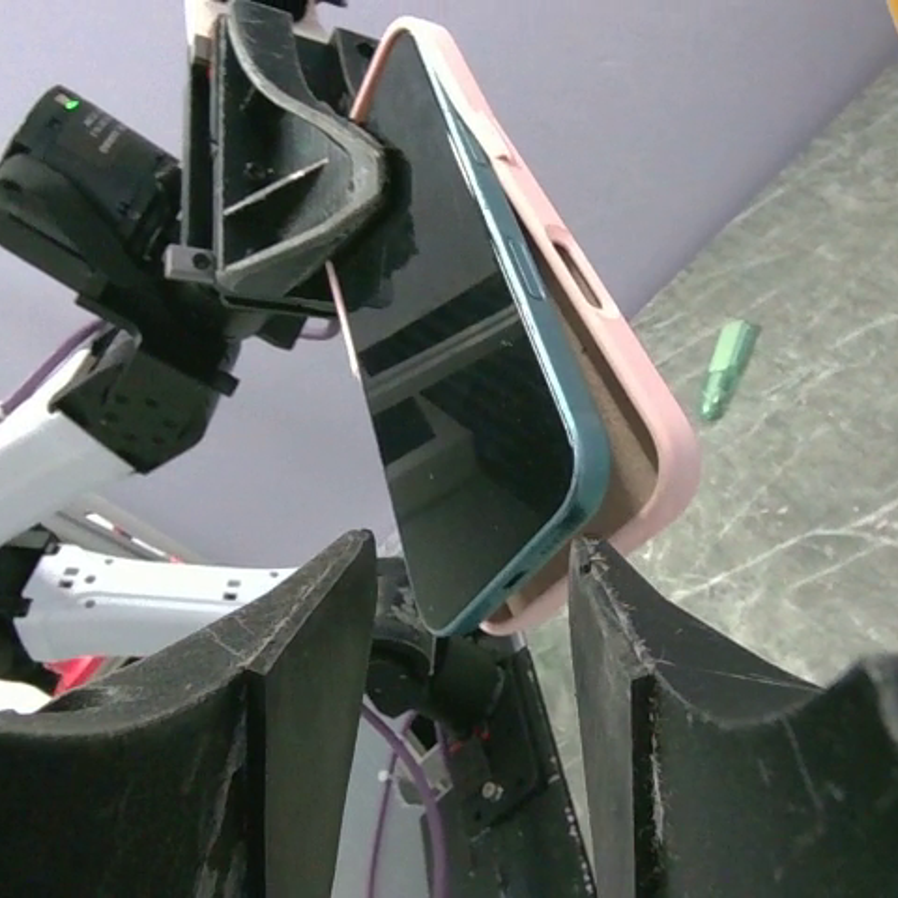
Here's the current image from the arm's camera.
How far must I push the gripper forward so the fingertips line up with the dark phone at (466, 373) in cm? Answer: 4.6 centimetres.
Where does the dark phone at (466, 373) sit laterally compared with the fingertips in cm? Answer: Left: 0.3 centimetres.
